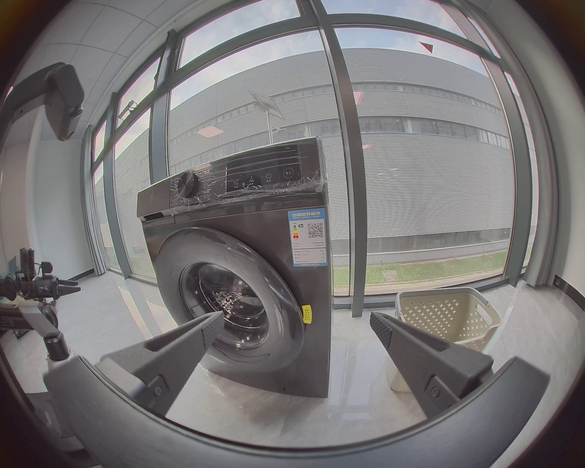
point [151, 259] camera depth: 16.7 inches
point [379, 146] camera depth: 27.1 inches
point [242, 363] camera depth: 17.6 inches
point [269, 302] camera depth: 13.5 inches
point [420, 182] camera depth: 27.0 inches
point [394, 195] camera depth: 29.0 inches
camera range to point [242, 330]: 18.9 inches
